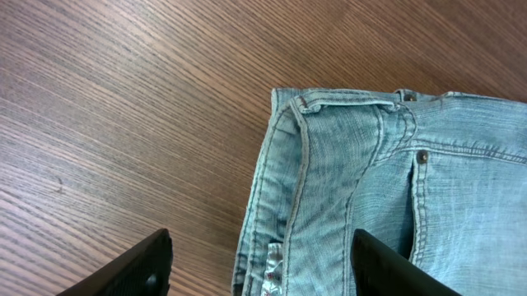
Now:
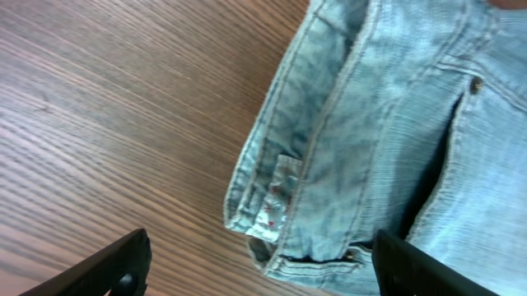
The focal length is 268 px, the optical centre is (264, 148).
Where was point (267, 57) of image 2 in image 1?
[252, 137]
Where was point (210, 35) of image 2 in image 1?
[203, 123]
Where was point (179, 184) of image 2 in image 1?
[176, 252]
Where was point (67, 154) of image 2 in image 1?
[75, 229]
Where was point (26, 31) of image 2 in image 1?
[50, 129]
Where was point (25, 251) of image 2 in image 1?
out of view
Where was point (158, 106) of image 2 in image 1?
[158, 183]
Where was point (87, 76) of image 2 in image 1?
[97, 161]
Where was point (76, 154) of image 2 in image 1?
[83, 228]
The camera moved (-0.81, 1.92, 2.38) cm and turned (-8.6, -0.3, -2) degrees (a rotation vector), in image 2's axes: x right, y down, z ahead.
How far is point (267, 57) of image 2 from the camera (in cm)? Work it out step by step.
Same point in image 1: (252, 137)
Lens distortion: small
With the camera's turn undone = (252, 137) rotated by (8.6, 0.3, 2) degrees = (254, 96)
Disparity in y = 96 - 57 = 39 px
Pixels from centre = 96 - 148 = -52 px
Depth = (focal length × move down - pixels from centre × move ahead) / disparity = (268 × 1.92 - (-52) × 2.38) / 39 = (514.56 - (-123.76)) / 39 = 638.32 / 39 = 16.4 cm
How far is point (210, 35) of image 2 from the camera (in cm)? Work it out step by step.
Same point in image 1: (203, 123)
Lens distortion: small
With the camera's turn undone = (203, 123) rotated by (8.6, 0.3, 2) degrees = (205, 79)
Disparity in y = 79 - 35 = 44 px
Pixels from centre = 79 - 148 = -69 px
Depth = (focal length × move down - pixels from centre × move ahead) / disparity = (268 × 1.92 - (-69) × 2.38) / 44 = (514.56 - (-164.22)) / 44 = 678.78 / 44 = 15.4 cm
